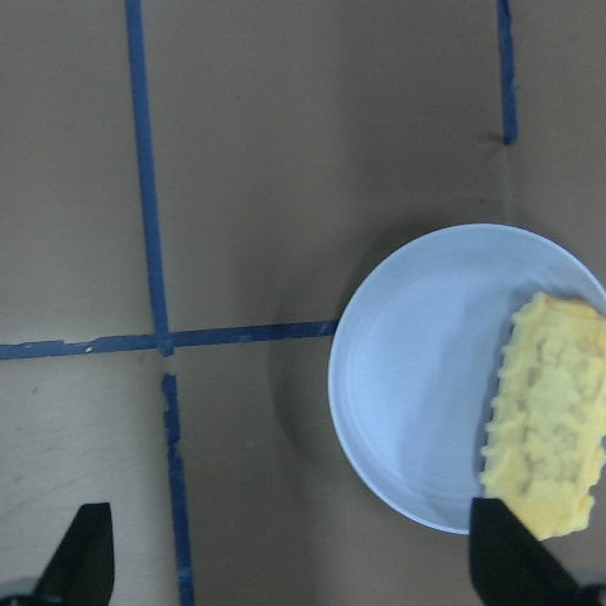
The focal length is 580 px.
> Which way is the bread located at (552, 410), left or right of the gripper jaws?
Right.
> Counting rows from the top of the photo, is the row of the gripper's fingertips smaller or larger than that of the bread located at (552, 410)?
Larger.
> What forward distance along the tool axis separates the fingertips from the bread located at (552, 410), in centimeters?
~21.3 cm.
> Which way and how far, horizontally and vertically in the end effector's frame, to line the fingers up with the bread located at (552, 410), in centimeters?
18.8 cm to the right / 3.3 cm down.
